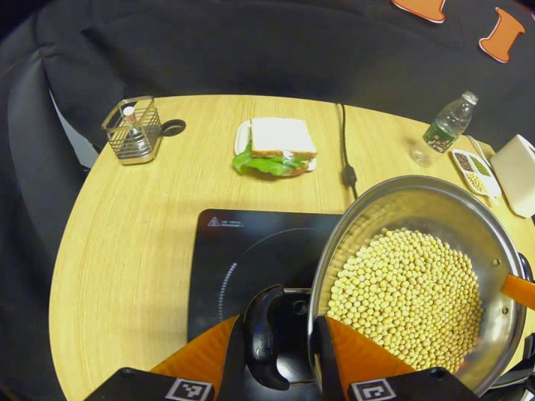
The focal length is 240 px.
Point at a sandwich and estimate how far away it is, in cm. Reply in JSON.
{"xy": [278, 154], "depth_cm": 35.3}
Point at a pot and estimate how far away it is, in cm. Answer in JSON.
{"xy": [416, 202], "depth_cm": 22.6}
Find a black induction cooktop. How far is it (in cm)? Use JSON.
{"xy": [259, 247], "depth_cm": 26.0}
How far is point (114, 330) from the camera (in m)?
0.218
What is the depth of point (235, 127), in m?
0.445
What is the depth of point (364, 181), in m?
0.414
